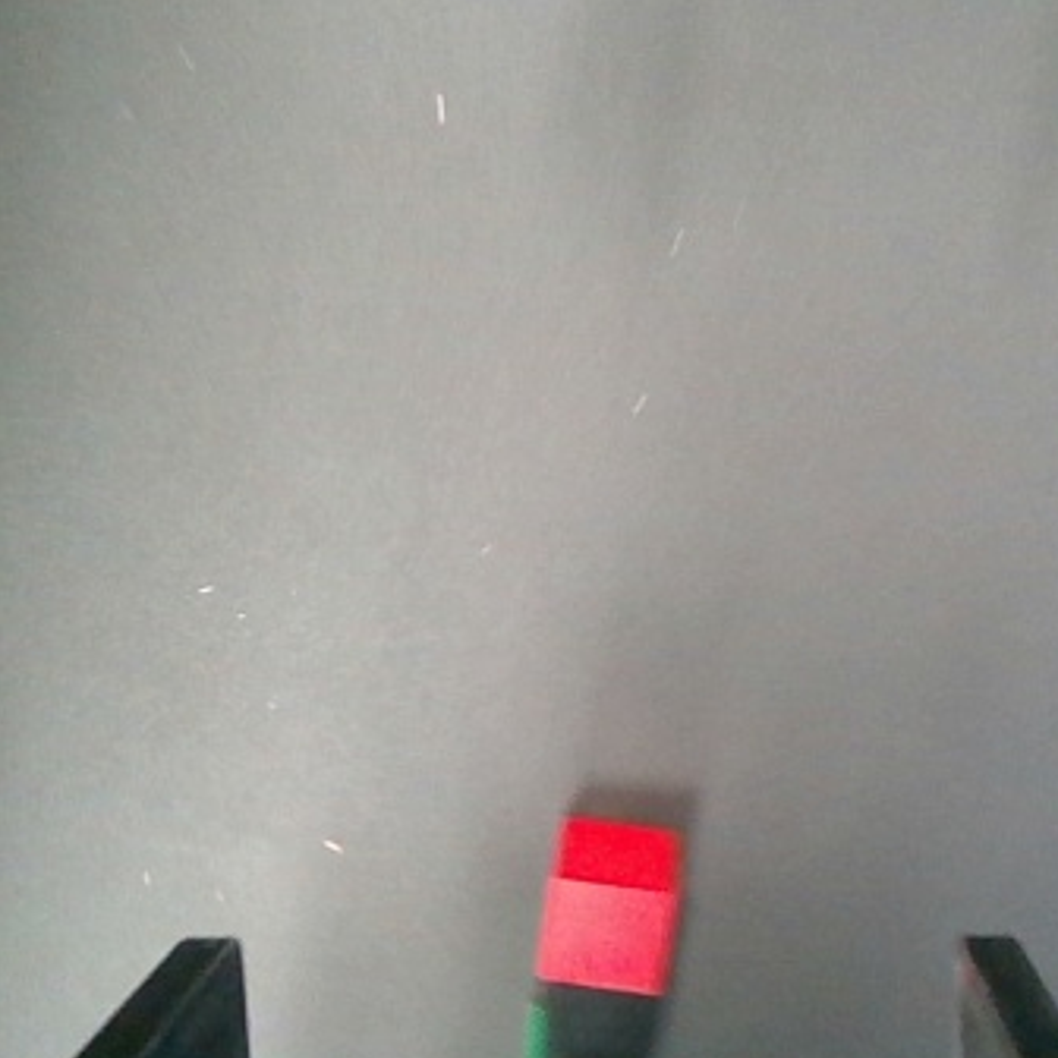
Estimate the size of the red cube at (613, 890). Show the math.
Physical size: about 4.6 cm
Edges: (600, 986), (623, 824)
Size in pixels = sqrt((623 - 600)^2 + (986 - 824)^2) = 164 px
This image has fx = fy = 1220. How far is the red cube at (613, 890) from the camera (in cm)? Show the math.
Depth = focal length * physical size / size in pixels = 1220 * 4.6 / 164 = 34.2 cm
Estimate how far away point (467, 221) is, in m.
0.316
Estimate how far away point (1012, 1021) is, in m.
0.127
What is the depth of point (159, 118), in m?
0.303
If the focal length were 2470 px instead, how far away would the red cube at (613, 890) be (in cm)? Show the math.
Depth = focal length * physical size / size in pixels = 2470 * 4.6 / 164 = 69.3 cm
